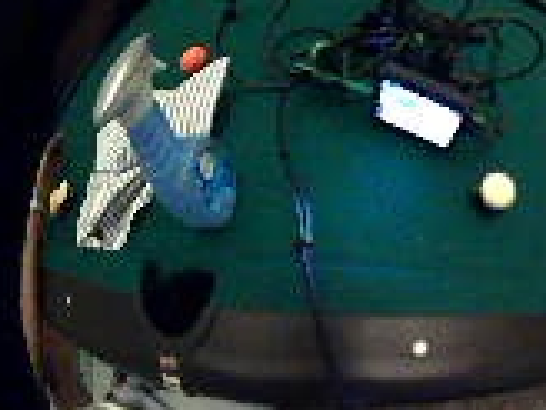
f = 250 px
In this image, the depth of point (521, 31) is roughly 33.7 centimeters.
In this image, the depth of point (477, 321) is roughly 21.7 centimeters.
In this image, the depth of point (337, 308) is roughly 28.4 centimeters.
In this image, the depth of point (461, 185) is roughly 27.8 centimeters.
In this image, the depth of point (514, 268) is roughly 21.3 centimeters.
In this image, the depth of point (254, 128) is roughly 41.2 centimeters.
